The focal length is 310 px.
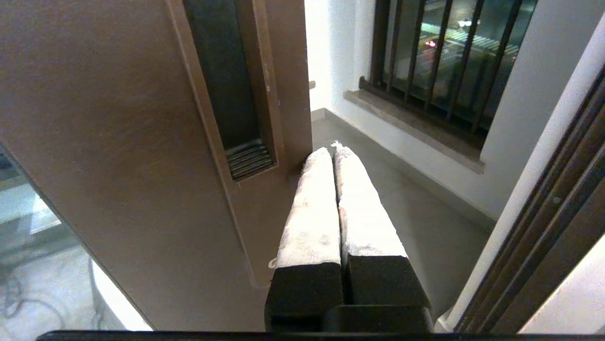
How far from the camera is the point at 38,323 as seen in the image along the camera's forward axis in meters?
1.141

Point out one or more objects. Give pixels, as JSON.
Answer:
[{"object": "glass balcony door", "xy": [118, 142]}]

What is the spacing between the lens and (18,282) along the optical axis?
125.6cm

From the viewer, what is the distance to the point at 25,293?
4.016 feet

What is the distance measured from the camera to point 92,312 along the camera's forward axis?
116.2 cm
